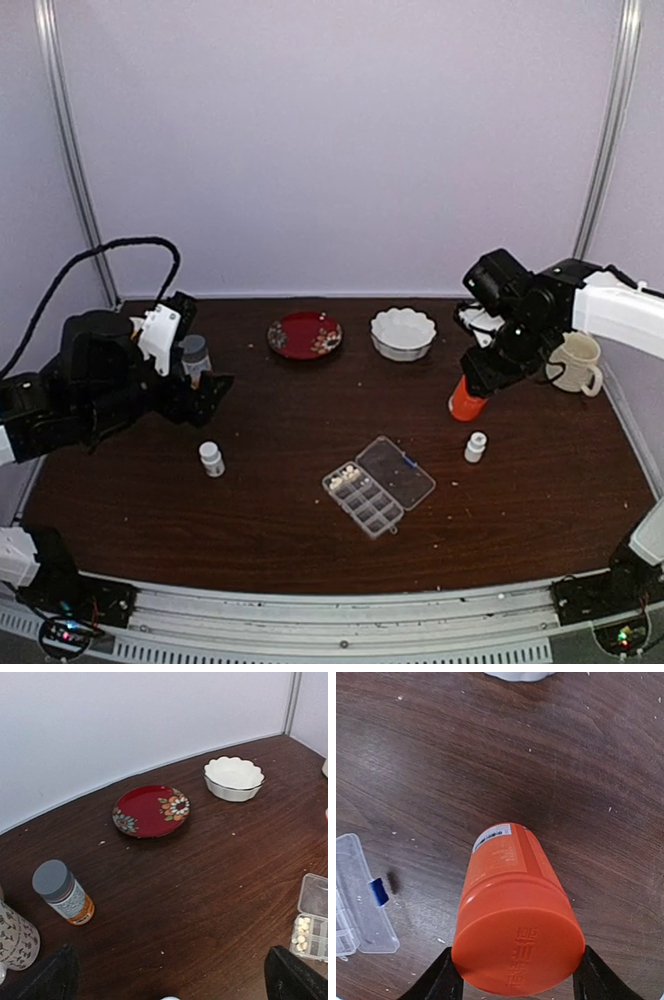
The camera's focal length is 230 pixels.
Q: What would it take, sideways and vertically, for the arm to point at the orange bottle seen at (512, 897)? No need to be exact. Reply in plain English.
A: For the TCP to aim directly at the orange bottle seen at (512, 897), the required in-plane correction is 0.00 m to the left and 0.03 m up.
